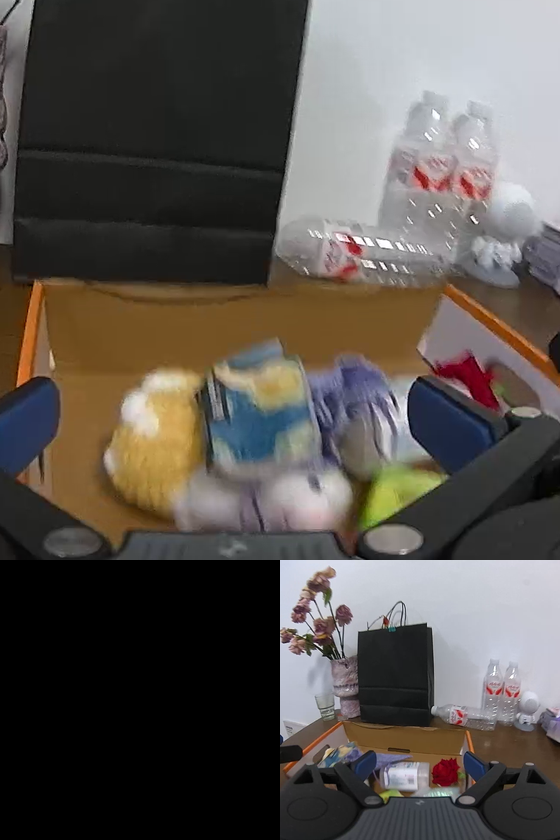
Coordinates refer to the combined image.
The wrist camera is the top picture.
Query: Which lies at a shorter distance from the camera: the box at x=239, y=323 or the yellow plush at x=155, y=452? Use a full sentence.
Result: Of the box at x=239, y=323 and the yellow plush at x=155, y=452, the camera is closer to the yellow plush.
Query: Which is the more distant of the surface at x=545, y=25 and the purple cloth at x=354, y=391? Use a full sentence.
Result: Between the purple cloth at x=354, y=391 and the surface at x=545, y=25, the one that lies farther from the camera is the surface at x=545, y=25.
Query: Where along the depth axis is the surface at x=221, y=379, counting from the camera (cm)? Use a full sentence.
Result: The depth of the surface at x=221, y=379 is 26.1 cm.
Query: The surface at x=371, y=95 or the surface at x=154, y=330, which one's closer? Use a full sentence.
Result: Looking at the surface at x=154, y=330 and the surface at x=371, y=95, the camera sits closer to the surface at x=154, y=330.
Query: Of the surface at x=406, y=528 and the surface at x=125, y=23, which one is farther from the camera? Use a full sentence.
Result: Comparing the surface at x=125, y=23 with the surface at x=406, y=528, the object at greater depth is the surface at x=125, y=23.
